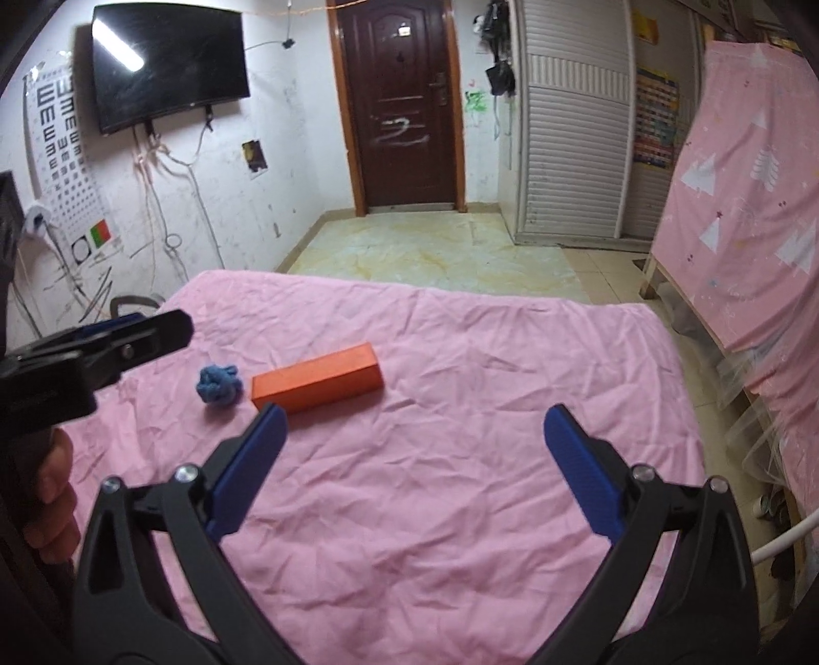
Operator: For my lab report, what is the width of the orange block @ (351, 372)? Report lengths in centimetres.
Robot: Looks like 3.1 centimetres.
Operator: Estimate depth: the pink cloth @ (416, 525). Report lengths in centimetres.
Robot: It's about 13.7 centimetres away.
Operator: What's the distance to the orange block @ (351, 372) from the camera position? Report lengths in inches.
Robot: Looks like 7.8 inches.
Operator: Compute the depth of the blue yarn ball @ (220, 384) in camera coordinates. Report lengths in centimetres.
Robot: About 19.5 centimetres from the camera.
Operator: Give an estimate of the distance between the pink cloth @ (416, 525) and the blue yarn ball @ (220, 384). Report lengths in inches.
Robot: They're about 6.5 inches apart.
